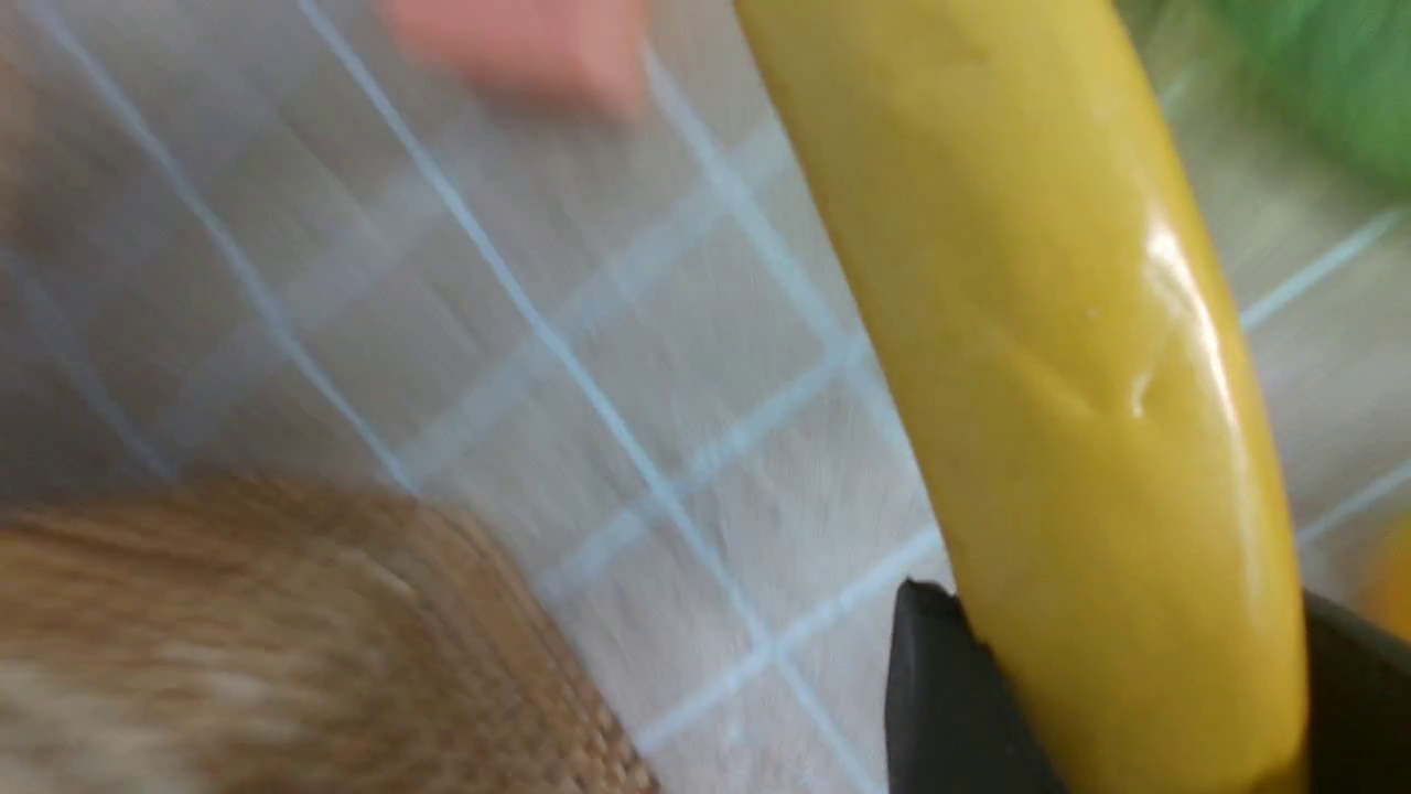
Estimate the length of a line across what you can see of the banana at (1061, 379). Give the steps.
True size: about 3.2 cm
Opposite edges: (910, 437), (1237, 312)
Size in pixels = sqrt((1237 - 910)^2 + (437 - 312)^2) = 350 px
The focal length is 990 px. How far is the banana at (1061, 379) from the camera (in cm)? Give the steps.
Depth = focal length * true size / size in pixels = 990 * 3.2 / 350 = 9.1 cm
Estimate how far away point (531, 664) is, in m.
0.22
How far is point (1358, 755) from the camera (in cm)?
9.3
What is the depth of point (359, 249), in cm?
22.3
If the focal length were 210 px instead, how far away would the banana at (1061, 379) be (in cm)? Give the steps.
Depth = focal length * true size / size in pixels = 210 * 3.2 / 350 = 1.9 cm
